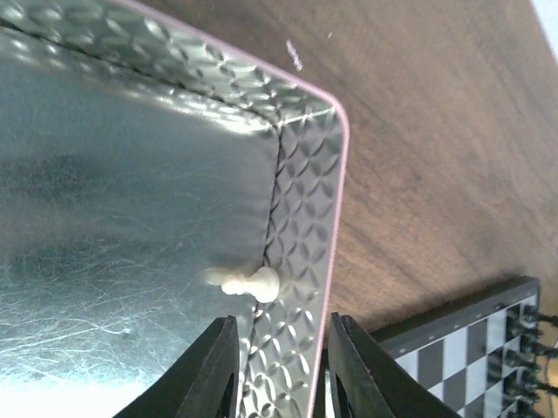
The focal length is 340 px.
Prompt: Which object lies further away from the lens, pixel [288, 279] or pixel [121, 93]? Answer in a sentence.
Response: Pixel [288, 279] sits farther back.

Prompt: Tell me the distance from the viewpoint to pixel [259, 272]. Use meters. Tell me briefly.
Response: Around 0.155m.

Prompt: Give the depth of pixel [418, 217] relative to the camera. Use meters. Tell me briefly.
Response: Around 0.240m.

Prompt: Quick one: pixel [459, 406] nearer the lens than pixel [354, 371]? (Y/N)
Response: N.

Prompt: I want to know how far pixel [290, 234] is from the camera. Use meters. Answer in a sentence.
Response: It's roughly 0.149m from the lens.

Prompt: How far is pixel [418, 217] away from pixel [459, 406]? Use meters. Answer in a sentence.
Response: I get 0.150m.

